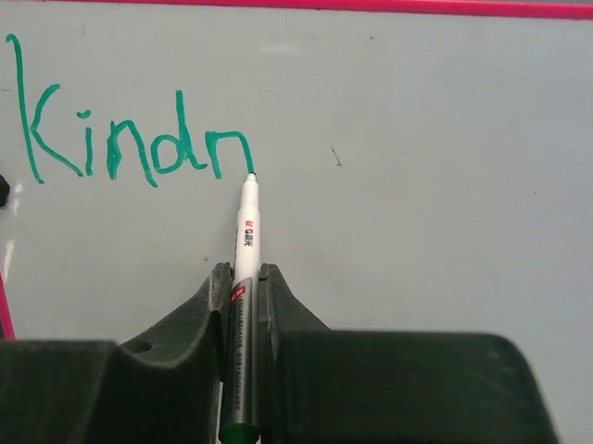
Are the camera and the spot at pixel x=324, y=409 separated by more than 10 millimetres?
Yes.

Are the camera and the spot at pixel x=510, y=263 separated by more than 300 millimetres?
No.

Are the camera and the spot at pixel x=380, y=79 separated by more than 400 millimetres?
No.

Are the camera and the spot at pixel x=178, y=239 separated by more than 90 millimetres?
Yes.

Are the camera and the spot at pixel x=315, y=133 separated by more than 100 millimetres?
Yes.

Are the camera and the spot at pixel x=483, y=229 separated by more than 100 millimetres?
Yes.

